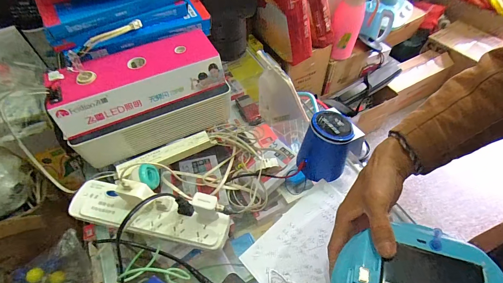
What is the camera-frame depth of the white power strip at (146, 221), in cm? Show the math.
Edges: (77, 192), (229, 227)
Actual span across the view ≈ 26.7 cm
Span in pixels = √((229 − 77)² + (227 − 192)²) = 156 px
Focal length ≈ 270 px
Distance from the camera = focal length × actual span ÷ span in pixels = 270 × 26.7 ÷ 156 = 46.2 cm
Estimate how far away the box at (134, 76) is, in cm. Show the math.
Edges: (47, 108), (219, 56)
Actual span across the view ≈ 35.8 cm
Span in pixels = √((219 − 47)² + (108 − 56)²) = 180 px
Distance from the camera = focal length × actual span ÷ span in pixels = 270 × 35.8 ÷ 180 = 53.7 cm
